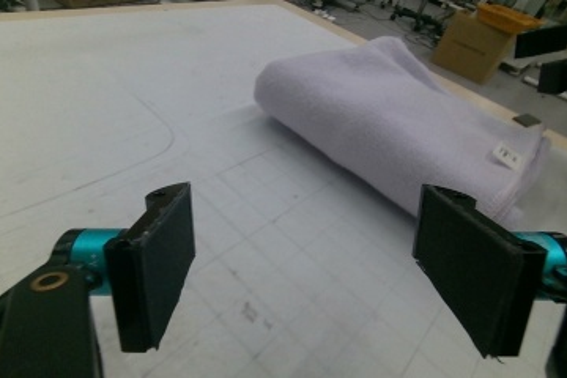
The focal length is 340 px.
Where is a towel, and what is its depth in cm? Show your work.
Position in the image: (358, 98)
Edges: (291, 58), (519, 195)
Span in the image = sqrt((519 - 291)^2 + (195 - 58)^2) = 266 px
Physical span ≈ 17.3 cm
Distance = focal length * physical span / span in the image = 340 * 17.3 / 266 = 22.1 cm
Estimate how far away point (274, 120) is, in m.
0.278
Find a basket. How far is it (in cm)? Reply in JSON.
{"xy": [501, 18], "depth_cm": 222.1}
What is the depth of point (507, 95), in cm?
244.1
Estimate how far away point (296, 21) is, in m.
0.490
